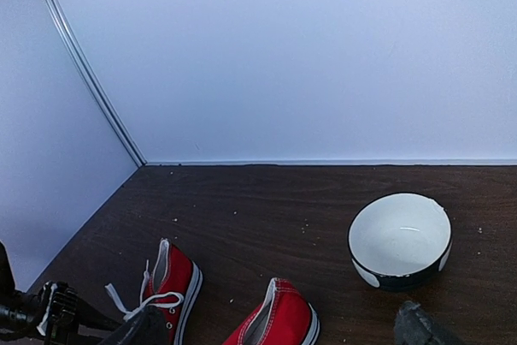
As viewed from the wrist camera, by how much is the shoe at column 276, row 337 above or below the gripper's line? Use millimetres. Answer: down by 165 mm
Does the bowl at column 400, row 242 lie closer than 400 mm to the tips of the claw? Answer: yes
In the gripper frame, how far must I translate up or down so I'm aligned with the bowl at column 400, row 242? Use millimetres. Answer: down by 116 mm
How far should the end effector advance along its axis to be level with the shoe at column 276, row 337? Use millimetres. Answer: approximately 101 mm
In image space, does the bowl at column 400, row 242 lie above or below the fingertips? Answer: above
